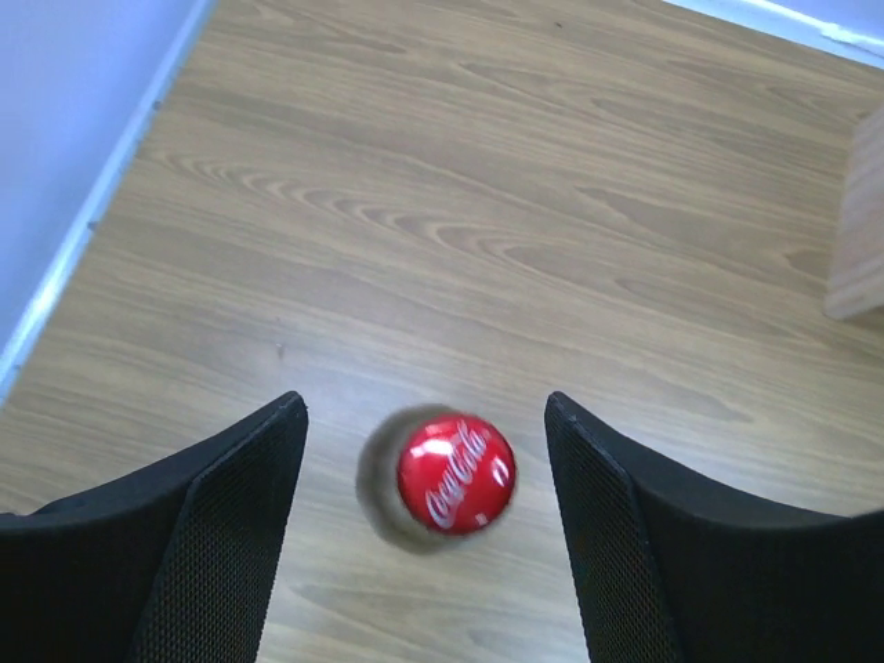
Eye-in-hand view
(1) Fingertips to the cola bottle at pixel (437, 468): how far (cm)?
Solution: 3.5
